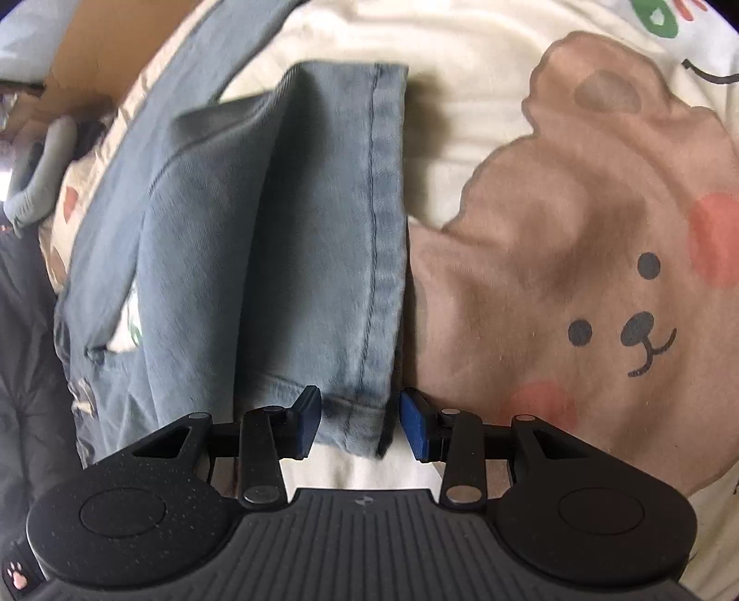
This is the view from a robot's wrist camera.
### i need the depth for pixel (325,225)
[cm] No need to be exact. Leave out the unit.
16

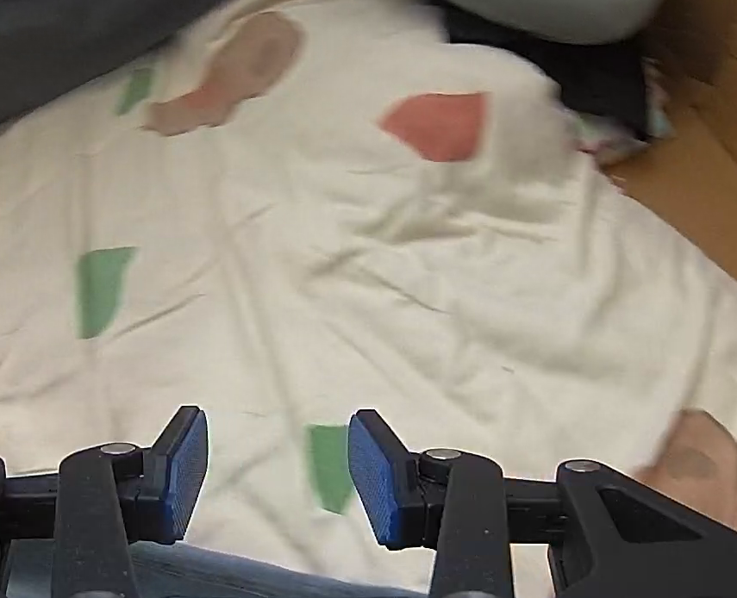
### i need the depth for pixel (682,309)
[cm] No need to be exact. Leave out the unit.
39

